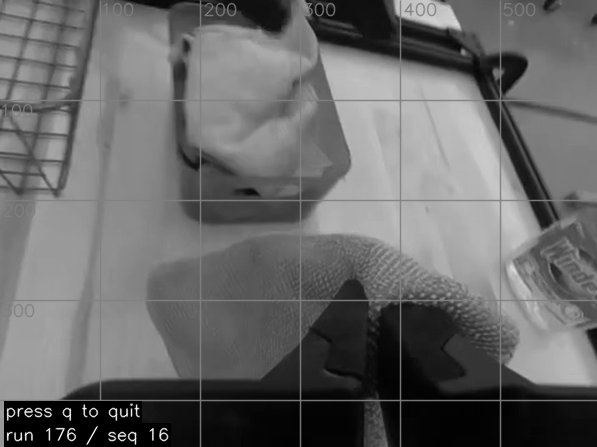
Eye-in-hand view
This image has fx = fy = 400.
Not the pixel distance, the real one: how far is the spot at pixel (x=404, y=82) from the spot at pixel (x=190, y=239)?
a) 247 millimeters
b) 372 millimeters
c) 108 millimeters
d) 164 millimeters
b)

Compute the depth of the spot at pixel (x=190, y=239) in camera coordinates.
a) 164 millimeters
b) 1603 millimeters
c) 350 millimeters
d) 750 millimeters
c)

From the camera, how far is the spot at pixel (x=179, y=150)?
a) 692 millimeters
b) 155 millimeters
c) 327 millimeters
c)

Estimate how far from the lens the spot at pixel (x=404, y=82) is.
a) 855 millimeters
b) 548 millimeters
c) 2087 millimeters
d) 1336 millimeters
b)

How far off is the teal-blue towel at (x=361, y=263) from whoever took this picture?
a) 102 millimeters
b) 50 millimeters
a)

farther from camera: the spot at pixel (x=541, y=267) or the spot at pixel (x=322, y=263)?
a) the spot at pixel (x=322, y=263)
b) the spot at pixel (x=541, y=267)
b)

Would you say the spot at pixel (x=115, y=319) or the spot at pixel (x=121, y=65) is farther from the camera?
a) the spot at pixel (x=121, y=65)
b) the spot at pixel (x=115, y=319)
a)

